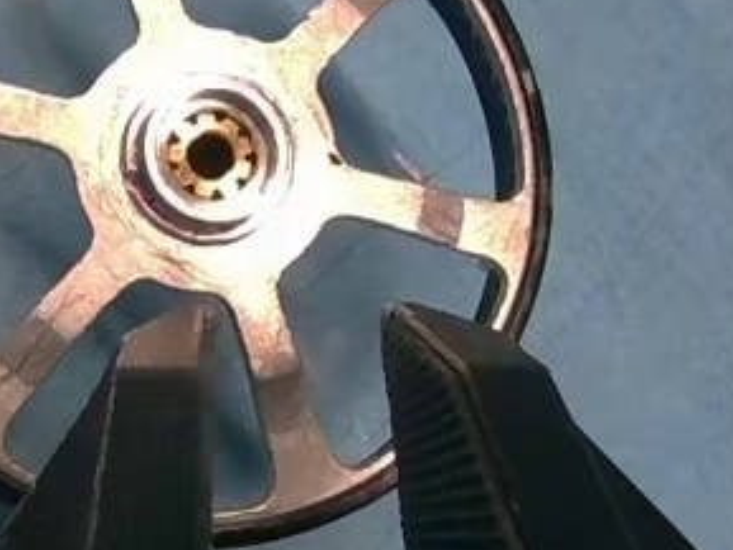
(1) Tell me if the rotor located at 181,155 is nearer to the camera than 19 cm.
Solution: yes
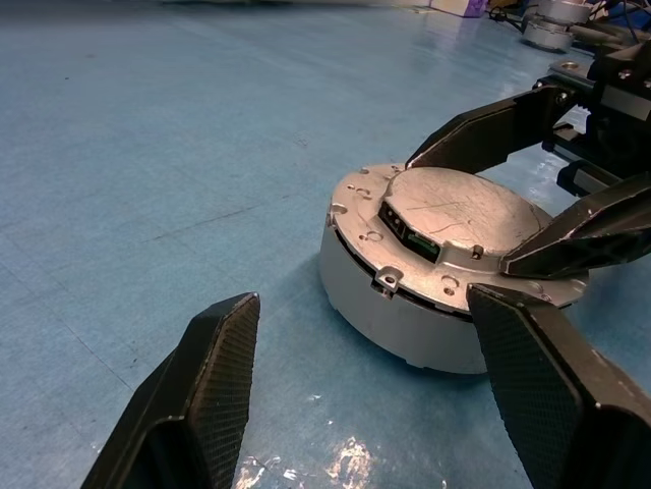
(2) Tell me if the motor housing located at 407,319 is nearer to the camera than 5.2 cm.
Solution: no
